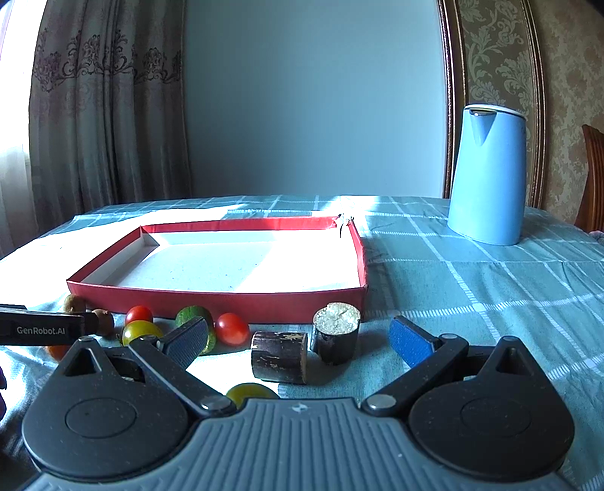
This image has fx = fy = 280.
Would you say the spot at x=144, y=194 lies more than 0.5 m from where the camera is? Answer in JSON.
{"estimate": true}

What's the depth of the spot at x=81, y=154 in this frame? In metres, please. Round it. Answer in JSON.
{"estimate_m": 0.77}

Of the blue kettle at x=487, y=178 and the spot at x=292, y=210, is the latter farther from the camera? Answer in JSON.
{"estimate": true}

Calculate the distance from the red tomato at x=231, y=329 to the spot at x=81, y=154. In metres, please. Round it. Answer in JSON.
{"estimate_m": 1.03}

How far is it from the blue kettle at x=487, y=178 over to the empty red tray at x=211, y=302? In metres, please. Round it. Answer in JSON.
{"estimate_m": 0.43}

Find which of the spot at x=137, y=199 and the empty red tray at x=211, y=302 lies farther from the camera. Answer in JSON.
{"estimate": "spot at x=137, y=199"}

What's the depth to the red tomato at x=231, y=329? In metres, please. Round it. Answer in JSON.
{"estimate_m": 0.21}

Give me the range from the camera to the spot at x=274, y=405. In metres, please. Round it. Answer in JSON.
{"estimate_m": 0.06}

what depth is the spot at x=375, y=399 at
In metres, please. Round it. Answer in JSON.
{"estimate_m": 0.06}

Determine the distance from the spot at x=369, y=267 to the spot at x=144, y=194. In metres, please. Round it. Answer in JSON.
{"estimate_m": 1.15}

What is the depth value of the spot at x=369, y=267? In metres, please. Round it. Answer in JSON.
{"estimate_m": 0.33}

